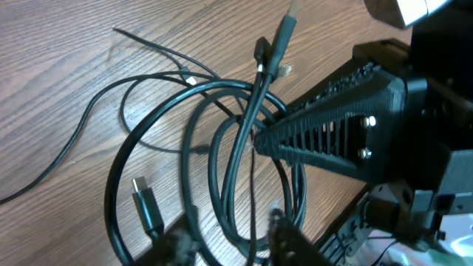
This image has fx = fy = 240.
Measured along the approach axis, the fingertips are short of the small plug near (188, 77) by 0.31 m.
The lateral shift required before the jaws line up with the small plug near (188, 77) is 0.08 m to the left.
